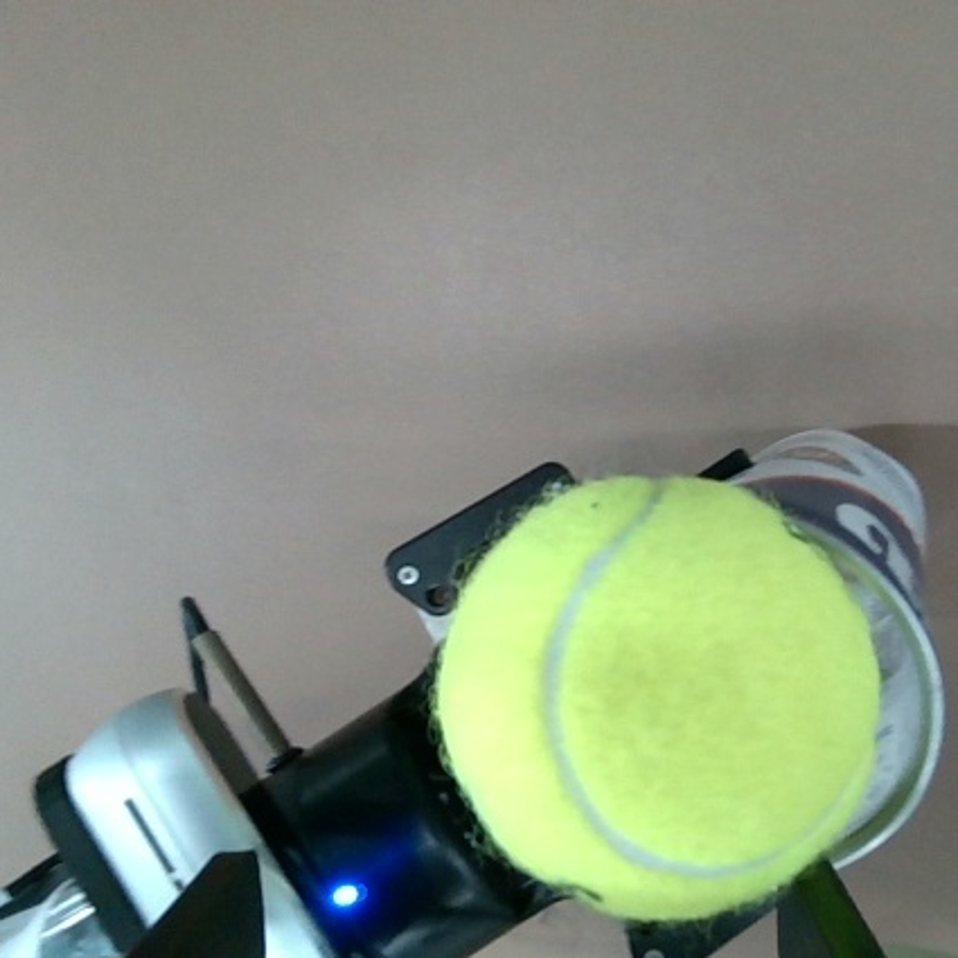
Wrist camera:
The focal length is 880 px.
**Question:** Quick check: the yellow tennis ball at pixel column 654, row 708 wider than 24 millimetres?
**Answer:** yes

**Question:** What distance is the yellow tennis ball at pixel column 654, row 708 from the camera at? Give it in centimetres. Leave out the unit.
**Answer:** 10.8

